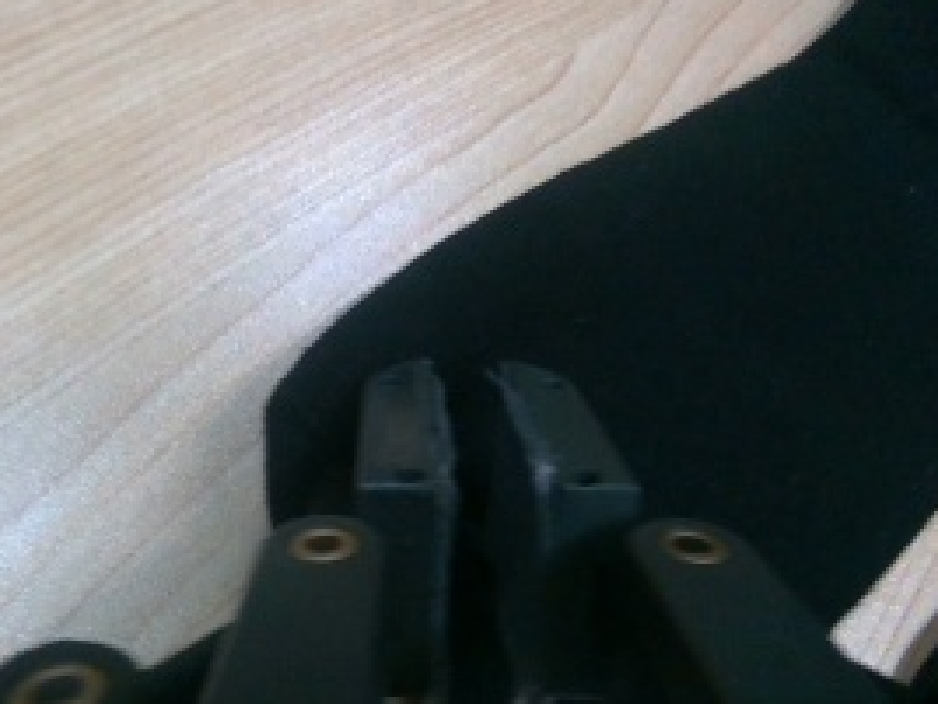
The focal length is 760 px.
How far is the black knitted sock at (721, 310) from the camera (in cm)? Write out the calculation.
Actual size ≈ 8.5 cm
Edges: (623, 147), (877, 570)
Size in the image = sqrt((877 - 623)^2 + (570 - 147)^2) = 493 px
Depth = focal length * actual size / size in the image = 760 * 8.5 / 493 = 13.1 cm
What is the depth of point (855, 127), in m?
0.159
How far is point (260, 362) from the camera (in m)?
0.117
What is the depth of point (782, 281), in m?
0.132
